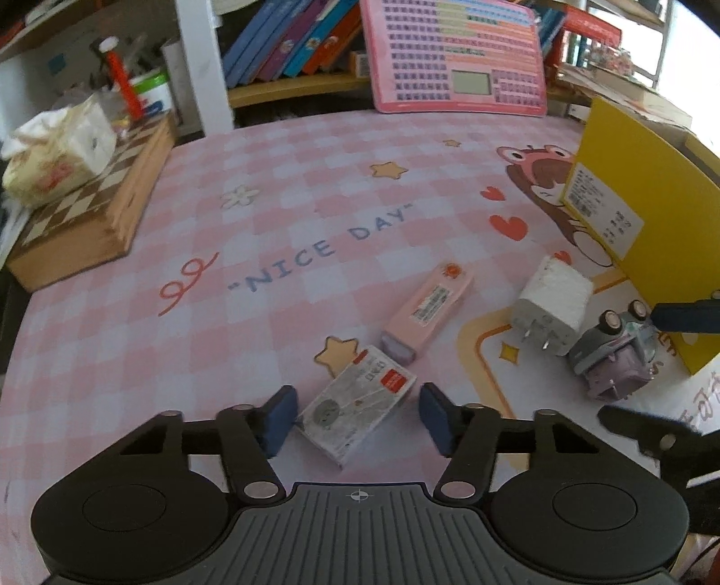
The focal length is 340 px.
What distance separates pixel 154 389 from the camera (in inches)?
6.54

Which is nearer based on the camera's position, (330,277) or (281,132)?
(330,277)

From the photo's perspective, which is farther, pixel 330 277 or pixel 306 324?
pixel 330 277

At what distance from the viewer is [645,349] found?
139mm

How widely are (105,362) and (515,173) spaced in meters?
0.401

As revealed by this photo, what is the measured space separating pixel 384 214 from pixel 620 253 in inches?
8.20

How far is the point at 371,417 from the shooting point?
0.144 m

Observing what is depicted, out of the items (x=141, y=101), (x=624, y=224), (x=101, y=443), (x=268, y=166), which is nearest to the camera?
(x=101, y=443)

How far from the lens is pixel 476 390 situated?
16.7cm

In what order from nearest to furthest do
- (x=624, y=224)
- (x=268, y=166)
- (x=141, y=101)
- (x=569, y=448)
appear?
1. (x=569, y=448)
2. (x=624, y=224)
3. (x=268, y=166)
4. (x=141, y=101)

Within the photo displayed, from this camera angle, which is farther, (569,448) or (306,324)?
(306,324)

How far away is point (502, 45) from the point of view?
0.374 m

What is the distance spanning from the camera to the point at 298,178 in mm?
293

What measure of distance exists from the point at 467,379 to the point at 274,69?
19.46 inches

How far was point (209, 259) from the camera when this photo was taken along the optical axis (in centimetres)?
22.9

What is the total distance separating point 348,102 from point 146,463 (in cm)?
52.3

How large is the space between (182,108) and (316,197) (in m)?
0.331

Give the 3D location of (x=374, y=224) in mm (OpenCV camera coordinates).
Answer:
(10, -65, 249)

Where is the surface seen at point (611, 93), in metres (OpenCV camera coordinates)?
(0.433, -0.375, 0.365)

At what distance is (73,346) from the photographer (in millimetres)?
182

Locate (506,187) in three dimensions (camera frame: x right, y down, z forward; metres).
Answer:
(0.140, -0.118, 0.288)

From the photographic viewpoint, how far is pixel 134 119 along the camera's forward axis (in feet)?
1.077

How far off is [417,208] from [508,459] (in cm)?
19.8
